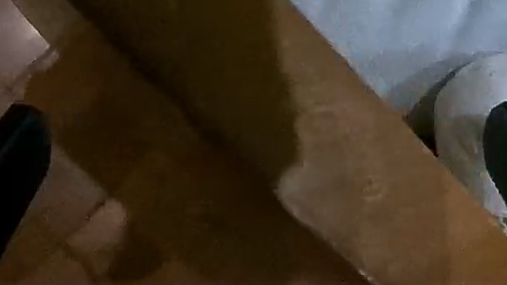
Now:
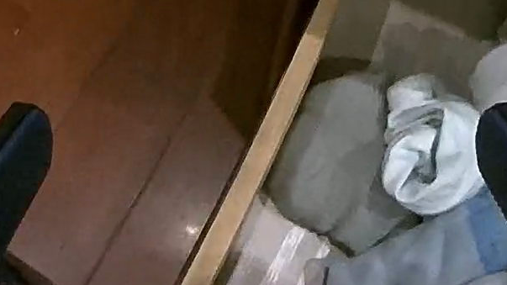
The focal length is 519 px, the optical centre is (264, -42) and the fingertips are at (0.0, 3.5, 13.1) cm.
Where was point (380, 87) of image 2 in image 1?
out of view
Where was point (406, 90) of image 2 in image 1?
out of view
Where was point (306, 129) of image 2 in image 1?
out of view
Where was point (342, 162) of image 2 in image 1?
out of view
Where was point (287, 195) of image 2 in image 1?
out of view
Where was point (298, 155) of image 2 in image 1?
out of view
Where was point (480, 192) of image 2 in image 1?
out of view
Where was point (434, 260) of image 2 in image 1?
[457, 2]
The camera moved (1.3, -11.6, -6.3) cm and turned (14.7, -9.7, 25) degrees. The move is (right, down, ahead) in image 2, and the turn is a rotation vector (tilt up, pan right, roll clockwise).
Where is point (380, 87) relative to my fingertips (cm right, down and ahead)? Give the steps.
In image 1: out of view, so can't triangulate
Estimated depth ~ 25.7 cm
Right of the camera ~ 6.0 cm
Down from the camera ~ 6.6 cm
From the fingertips = (right, down, depth) - fingertips = (6.0, 6.6, 25.7) - (0.0, 3.5, 13.1) = (6.0, 3.1, 12.6) cm
Would closing now pinch that exact spot? no
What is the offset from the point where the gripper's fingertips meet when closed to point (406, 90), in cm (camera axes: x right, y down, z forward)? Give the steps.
In image 1: out of view, so can't triangulate
Estimated depth ~ 24.2 cm
Right of the camera ~ 6.9 cm
Down from the camera ~ 6.4 cm
From the fingertips = (right, down, depth) - fingertips = (6.9, 6.4, 24.2) - (0.0, 3.5, 13.1) = (6.9, 2.9, 11.1) cm
Would closing now pinch that exact spot? no
